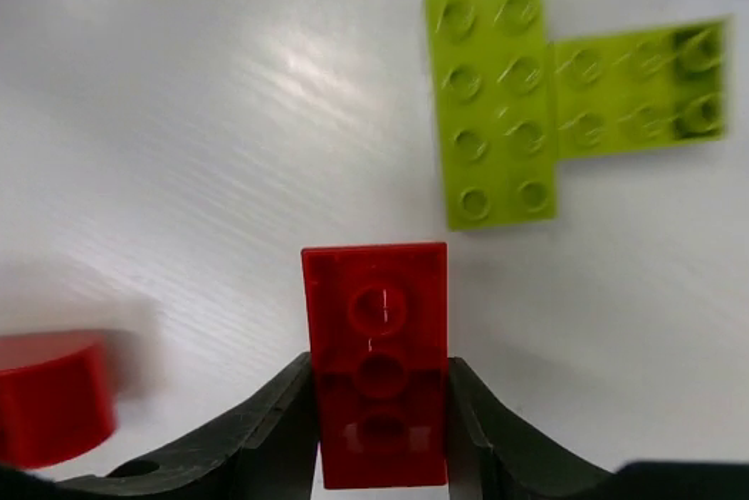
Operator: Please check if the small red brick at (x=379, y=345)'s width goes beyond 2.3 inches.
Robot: no
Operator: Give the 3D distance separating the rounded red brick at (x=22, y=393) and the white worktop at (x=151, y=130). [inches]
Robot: 3.3 inches
